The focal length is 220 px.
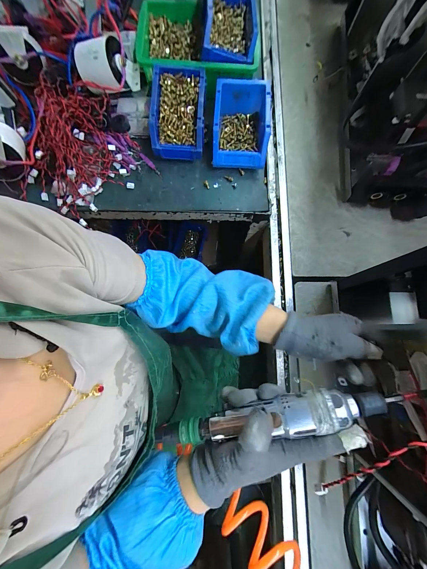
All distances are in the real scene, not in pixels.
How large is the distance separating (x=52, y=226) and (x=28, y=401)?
146 millimetres

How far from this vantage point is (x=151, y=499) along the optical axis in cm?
24.4

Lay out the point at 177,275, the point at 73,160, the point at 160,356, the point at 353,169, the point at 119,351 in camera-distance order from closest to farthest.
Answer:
the point at 119,351 < the point at 160,356 < the point at 177,275 < the point at 73,160 < the point at 353,169

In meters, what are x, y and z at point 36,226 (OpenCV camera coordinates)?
(-0.152, -0.050, 0.191)

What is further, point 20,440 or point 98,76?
point 98,76

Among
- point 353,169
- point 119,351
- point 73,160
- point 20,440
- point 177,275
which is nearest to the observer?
point 20,440

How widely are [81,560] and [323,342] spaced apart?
334 millimetres

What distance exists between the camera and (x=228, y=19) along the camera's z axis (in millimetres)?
494

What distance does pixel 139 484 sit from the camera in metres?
0.253

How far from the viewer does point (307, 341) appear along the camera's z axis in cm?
27.0

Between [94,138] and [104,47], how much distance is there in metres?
0.151

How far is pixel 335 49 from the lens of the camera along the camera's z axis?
0.592m

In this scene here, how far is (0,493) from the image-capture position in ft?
0.481

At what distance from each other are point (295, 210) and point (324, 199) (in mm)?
67

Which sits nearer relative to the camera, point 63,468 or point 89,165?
point 63,468

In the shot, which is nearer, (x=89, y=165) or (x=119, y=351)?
(x=119, y=351)

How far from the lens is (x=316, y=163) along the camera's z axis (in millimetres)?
515

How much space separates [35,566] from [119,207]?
48.4cm

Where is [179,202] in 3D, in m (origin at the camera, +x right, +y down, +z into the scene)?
(-0.072, -0.176, 0.477)

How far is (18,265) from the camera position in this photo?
0.565 ft

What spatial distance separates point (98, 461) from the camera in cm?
20.1

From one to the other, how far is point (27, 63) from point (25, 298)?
22.97 inches

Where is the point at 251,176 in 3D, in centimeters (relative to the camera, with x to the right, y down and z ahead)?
(8.4, -23.5, 48.5)
